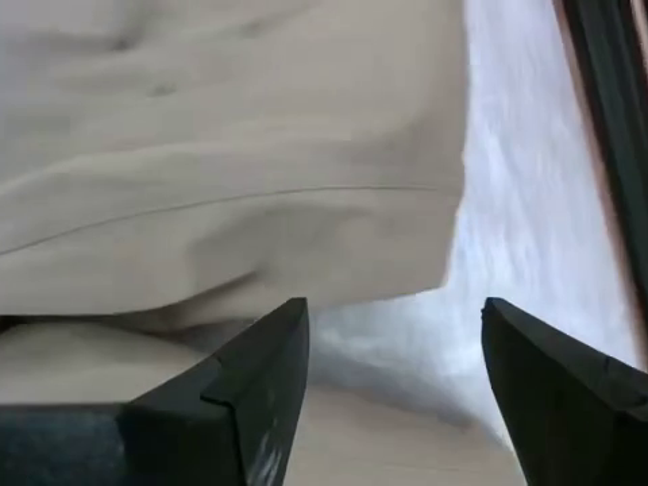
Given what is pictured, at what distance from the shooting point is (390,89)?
19.0 cm

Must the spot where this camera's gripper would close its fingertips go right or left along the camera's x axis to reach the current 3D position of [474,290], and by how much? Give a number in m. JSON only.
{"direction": "right", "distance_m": 0.056}

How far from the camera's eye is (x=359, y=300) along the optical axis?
186 millimetres

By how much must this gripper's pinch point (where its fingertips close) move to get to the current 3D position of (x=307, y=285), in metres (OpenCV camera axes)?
(-0.024, -0.001, 0.074)

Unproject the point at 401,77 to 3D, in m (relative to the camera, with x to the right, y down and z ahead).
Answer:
(0.035, -0.073, 0.192)

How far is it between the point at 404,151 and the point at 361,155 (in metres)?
0.022

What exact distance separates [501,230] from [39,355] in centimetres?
20.3

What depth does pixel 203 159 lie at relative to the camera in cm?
16.7

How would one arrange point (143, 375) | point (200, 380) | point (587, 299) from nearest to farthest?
point (200, 380), point (143, 375), point (587, 299)

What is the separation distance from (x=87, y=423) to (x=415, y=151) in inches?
6.77

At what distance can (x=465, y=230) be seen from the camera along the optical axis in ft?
0.684

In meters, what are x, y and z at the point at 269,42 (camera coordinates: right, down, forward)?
(-0.024, -0.089, 0.195)

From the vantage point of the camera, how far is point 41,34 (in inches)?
7.19

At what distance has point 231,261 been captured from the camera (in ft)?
0.564

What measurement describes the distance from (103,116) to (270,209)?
82 mm

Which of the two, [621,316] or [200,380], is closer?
[200,380]

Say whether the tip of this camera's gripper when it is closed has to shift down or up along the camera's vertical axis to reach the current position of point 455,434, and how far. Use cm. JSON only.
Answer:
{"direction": "down", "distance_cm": 6.8}

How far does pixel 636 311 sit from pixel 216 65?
0.242 meters

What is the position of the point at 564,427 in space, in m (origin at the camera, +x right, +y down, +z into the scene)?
(0.034, 0.026, 0.060)

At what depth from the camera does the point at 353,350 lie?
19.9 centimetres

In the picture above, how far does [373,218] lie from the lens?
0.180 m

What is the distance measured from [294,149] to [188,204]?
0.045 metres

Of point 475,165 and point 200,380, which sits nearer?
point 200,380

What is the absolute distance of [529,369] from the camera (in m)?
0.073

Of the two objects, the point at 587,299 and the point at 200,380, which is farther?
the point at 587,299

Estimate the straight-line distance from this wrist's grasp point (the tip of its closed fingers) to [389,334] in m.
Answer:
0.097

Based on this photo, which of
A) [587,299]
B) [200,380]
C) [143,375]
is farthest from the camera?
[587,299]
